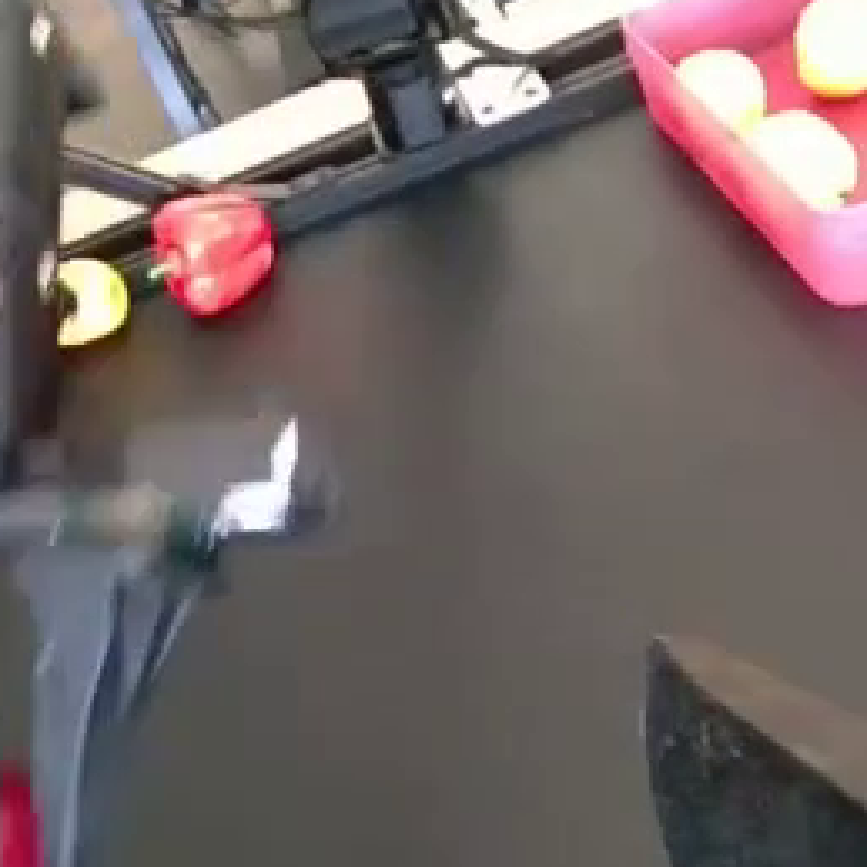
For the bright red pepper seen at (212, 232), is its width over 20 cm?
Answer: no
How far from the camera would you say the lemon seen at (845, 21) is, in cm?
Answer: 61.8 cm
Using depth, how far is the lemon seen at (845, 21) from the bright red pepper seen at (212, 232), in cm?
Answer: 39.2 cm
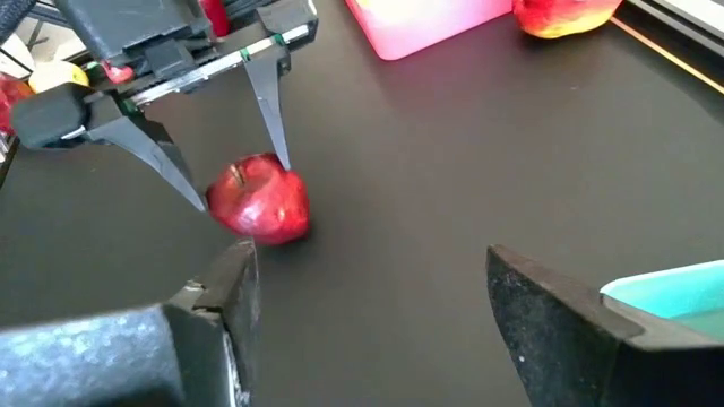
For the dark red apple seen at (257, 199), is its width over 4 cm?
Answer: yes
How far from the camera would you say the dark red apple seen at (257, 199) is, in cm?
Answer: 25.1 cm
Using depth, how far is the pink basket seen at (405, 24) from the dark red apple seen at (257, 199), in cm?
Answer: 23.4 cm
